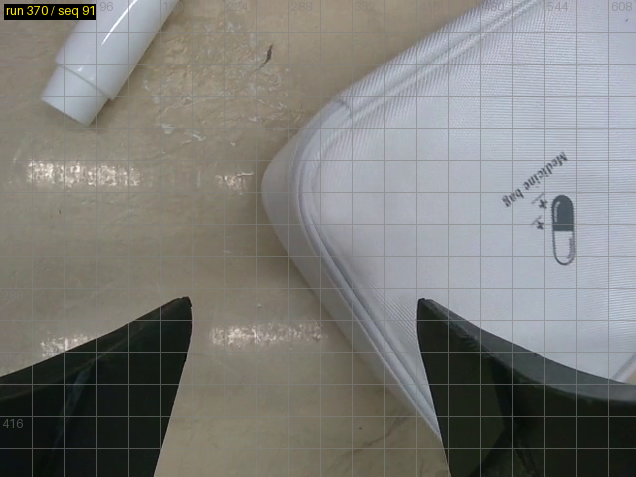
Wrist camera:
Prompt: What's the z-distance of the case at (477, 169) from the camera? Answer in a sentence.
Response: I'd say 20.9 cm.

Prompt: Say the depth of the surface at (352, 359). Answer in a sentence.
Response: It's roughly 28.0 cm from the lens.

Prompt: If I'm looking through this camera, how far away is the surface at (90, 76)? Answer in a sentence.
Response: It's about 19.7 cm away.

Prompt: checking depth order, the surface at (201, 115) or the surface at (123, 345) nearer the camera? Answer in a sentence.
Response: That's the surface at (123, 345).

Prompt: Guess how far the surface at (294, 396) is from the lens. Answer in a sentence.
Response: It's roughly 26.8 cm from the lens.

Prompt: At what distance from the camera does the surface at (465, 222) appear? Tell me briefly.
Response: Depth: 20.8 cm.

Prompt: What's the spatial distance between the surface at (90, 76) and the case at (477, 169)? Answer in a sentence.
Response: The distance is about 20.8 cm.

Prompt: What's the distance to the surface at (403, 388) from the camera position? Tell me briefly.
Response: 19.7 cm, roughly.

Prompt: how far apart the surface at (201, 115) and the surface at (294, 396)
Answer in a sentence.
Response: I'd say 19.6 cm.

